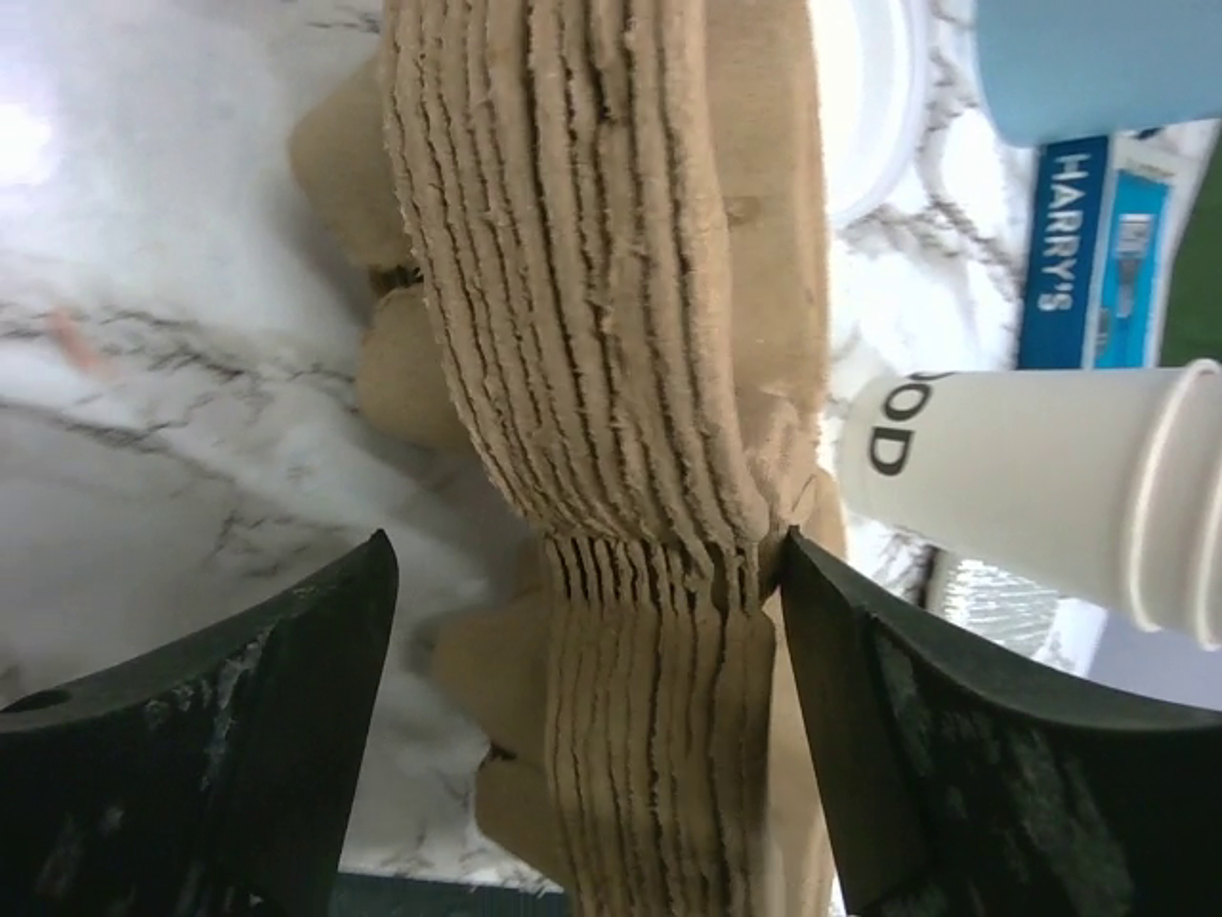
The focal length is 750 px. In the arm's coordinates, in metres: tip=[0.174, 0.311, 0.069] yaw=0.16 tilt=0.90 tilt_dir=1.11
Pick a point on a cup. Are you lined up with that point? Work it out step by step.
Cup: pixel (1072, 67)
Going straight down, the gripper lands at: (585, 561)
Error right in the picture ≈ 0.262 m
Error up in the picture ≈ 0.147 m
Picture right, in the arm's axes = (cos(yaw), sin(yaw)) = (cos(0.16), sin(0.16)) = (0.987, 0.159)
Picture up, in the arm's axes = (-sin(yaw), cos(yaw)) = (-0.159, 0.987)
Move = error right * picture right + error up * picture up = 0.262 * (0.987, 0.159) + 0.147 * (-0.159, 0.987) = (0.235, 0.187) m
New position = tip + move = (0.174, 0.311) + (0.235, 0.187) = (0.409, 0.498) m
Length of the move = sqrt(0.235^2 + 0.187^2) = 0.300 m
Lined up (within 0.02 m)? 0.300 >= 0.02, so no
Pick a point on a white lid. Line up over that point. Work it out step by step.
White lid: pixel (871, 106)
Going straight down, the gripper lands at: (585, 561)
Error right in the picture ≈ 0.134 m
Error up in the picture ≈ 0.113 m
Picture right, in the arm's axes = (cos(yaw), sin(yaw)) = (cos(0.16), sin(0.16)) = (0.987, 0.159)
Picture up, in the arm's axes = (-sin(yaw), cos(yaw)) = (-0.159, 0.987)
Move = error right * picture right + error up * picture up = 0.134 * (0.987, 0.159) + 0.113 * (-0.159, 0.987) = (0.114, 0.133) m
New position = tip + move = (0.174, 0.311) + (0.114, 0.133) = (0.288, 0.444) m
Length of the move = sqrt(0.114^2 + 0.133^2) = 0.175 m
Lined up before moving (within 0.02 m)? 0.175 >= 0.02, so no
